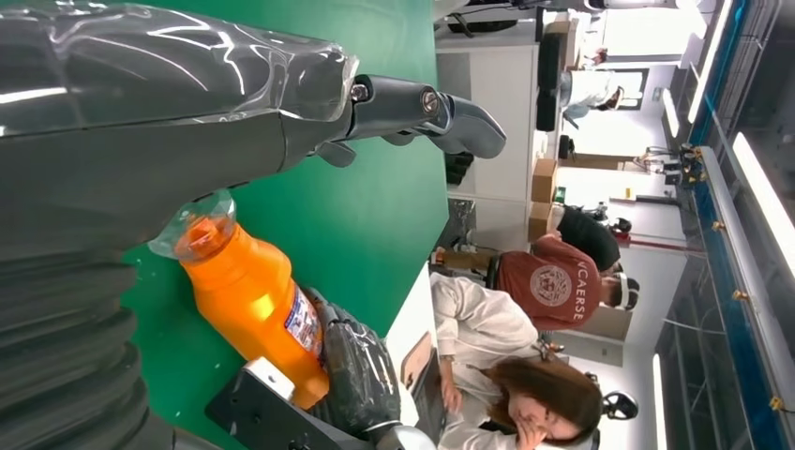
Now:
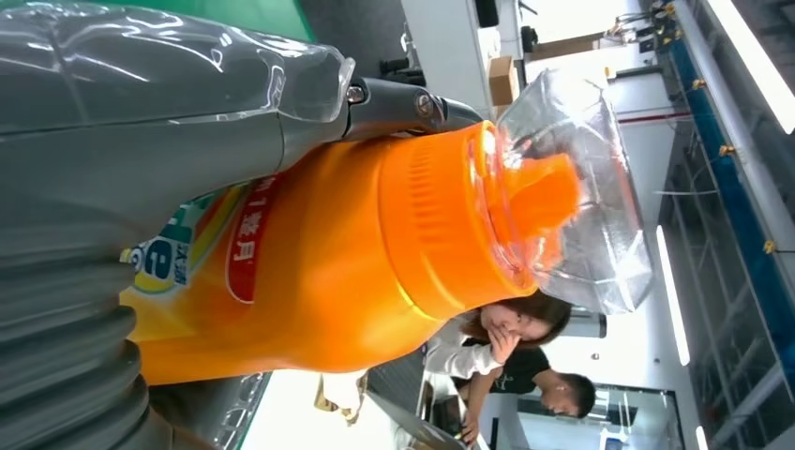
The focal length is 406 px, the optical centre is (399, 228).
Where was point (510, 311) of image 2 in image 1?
[540, 407]
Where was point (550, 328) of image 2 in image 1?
[578, 432]
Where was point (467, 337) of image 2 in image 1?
[489, 419]
